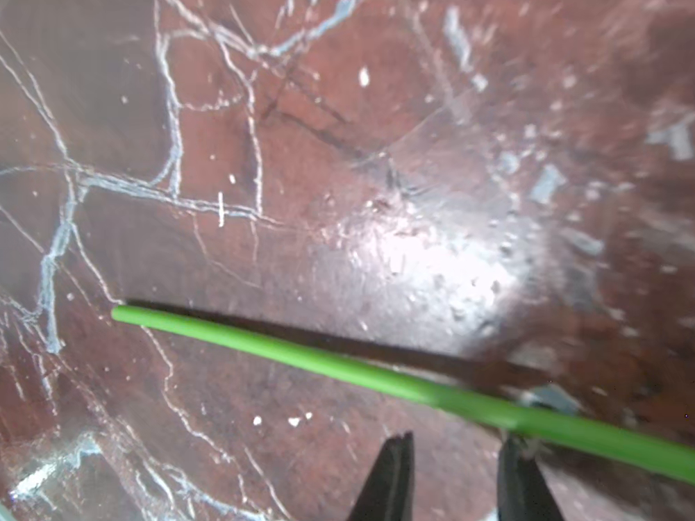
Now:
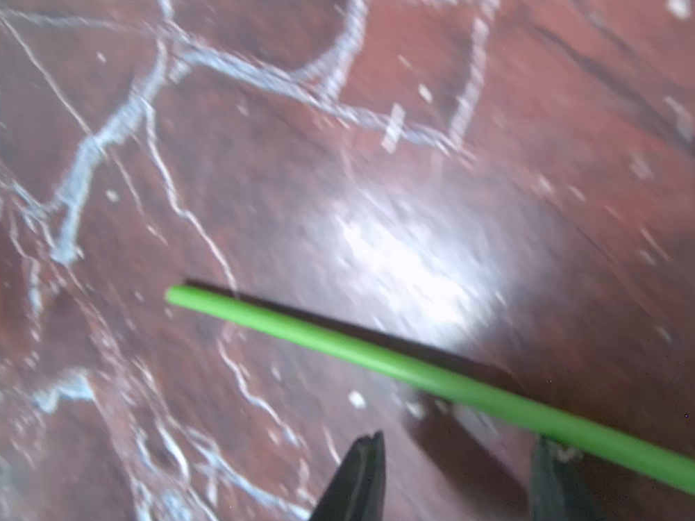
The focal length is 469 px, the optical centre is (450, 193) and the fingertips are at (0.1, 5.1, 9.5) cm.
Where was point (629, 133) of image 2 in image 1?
[362, 184]
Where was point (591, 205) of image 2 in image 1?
[355, 243]
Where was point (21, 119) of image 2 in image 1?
[1, 250]
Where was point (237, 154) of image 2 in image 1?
[134, 249]
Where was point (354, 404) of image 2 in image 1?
[256, 425]
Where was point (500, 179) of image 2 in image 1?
[294, 234]
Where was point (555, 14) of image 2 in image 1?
[292, 102]
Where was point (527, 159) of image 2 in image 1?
[306, 215]
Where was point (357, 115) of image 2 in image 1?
[197, 205]
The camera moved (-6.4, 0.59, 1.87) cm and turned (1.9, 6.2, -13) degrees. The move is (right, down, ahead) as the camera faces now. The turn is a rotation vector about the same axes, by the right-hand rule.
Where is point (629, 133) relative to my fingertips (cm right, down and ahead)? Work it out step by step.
In image 1: (362, 184)
Lens distortion: small
Without the rotation = (362, 184) rotated by (-1.9, -6.2, 13) degrees = (311, 173)
Disparity in x = 311 - 629 = -318 px
Pixels from centre = 311 - 450 = -139 px
Depth = (focal length * move right - pixels from centre * move ahead) / disparity = (469 * (-6.4) - (-139) * 1.87) / (-318) = (-3001.6 - (-259.93)) / (-318) = -2741.67 / (-318) = 8.6 cm
Right of the camera = (x - centre x) * depth / focal length = (629 - 450) * 8.6 / 469 = 3.3 cm
Down from the camera = (y - centre y) * depth / focal length = (133 - 193) * 8.6 / 469 = -1.1 cm
Offset = (right, down, depth) - fingertips = (3.3, -1.1, 8.6) - (0.1, 5.1, 9.5) = (3.2, -6.2, -0.9) cm
Is that point where the fingertips would close? no
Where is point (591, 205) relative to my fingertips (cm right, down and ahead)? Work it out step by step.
In image 1: (355, 243)
Lens distortion: small
Without the rotation = (355, 243) rotated by (-1.9, -6.2, 13) degrees = (290, 231)
Disparity in x = 290 - 591 = -301 px
Pixels from centre = 290 - 450 = -160 px
Depth = (focal length * move right - pixels from centre * move ahead) / disparity = (469 * (-6.4) - (-160) * 1.87) / (-301) = (-3001.6 - (-299.2)) / (-301) = -2702.4 / (-301) = 9.0 cm
Right of the camera = (x - centre x) * depth / focal length = (591 - 450) * 9.0 / 469 = 2.7 cm
Down from the camera = (y - centre y) * depth / focal length = (205 - 193) * 9.0 / 469 = 0.2 cm
Offset = (right, down, depth) - fingertips = (2.7, 0.2, 9.0) - (0.1, 5.1, 9.5) = (2.6, -4.9, -0.5) cm
Is that point where the fingertips would close? no
